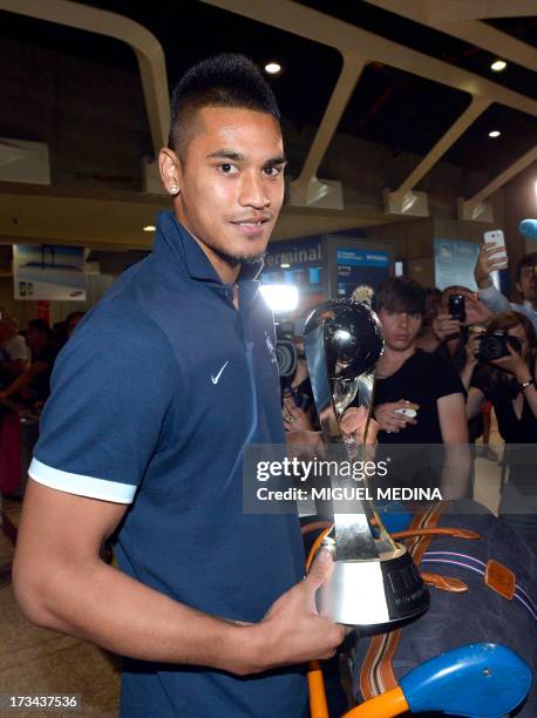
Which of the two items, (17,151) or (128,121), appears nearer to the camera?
(17,151)

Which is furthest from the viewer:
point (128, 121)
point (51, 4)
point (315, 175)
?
point (315, 175)

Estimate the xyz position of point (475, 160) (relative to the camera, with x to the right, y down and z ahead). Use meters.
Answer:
(4.35, -4.18, 12.10)

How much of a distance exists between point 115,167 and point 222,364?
7963 mm

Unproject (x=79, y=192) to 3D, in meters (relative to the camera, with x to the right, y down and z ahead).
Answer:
(-2.64, -2.31, 8.02)

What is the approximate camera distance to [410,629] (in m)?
0.79

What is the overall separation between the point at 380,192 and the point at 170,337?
10.9 meters

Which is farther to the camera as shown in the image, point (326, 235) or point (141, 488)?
point (326, 235)

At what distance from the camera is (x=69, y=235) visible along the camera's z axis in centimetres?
1158

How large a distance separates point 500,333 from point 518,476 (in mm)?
570

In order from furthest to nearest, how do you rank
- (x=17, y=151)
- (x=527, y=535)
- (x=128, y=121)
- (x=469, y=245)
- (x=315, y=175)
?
(x=469, y=245) → (x=315, y=175) → (x=128, y=121) → (x=17, y=151) → (x=527, y=535)

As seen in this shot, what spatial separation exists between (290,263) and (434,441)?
1046cm

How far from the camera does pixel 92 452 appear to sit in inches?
26.0

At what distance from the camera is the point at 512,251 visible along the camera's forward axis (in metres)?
12.4

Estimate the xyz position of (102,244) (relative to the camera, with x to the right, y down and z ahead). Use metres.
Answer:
(-3.76, -2.59, 13.05)

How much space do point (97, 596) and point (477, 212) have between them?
12.9 metres

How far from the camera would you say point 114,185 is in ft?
26.4

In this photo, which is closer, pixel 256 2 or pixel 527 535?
pixel 527 535

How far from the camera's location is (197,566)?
0.80 m

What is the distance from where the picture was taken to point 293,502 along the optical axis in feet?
3.32

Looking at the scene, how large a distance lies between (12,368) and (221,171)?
17.5 feet

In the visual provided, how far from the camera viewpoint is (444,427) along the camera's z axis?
2.29m

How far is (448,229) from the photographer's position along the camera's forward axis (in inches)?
470
